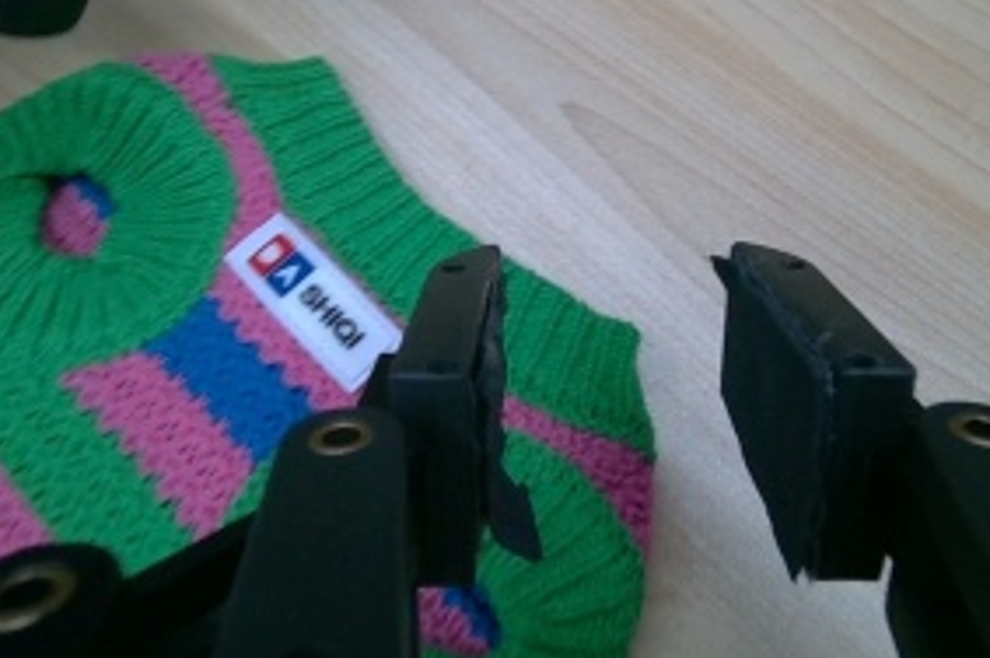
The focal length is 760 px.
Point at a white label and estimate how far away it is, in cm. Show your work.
Pixel: (288, 271)
Edge pixels: (286, 329), (341, 274)
Span in the image = sqrt((341 - 286)**2 + (329 - 274)**2) = 78 px
True span ~ 1.4 cm
Distance from the camera = focal length * true span / span in the image = 760 * 1.4 / 78 = 13.6 cm
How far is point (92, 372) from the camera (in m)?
0.138
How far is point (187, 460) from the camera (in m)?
0.131
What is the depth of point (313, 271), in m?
0.144
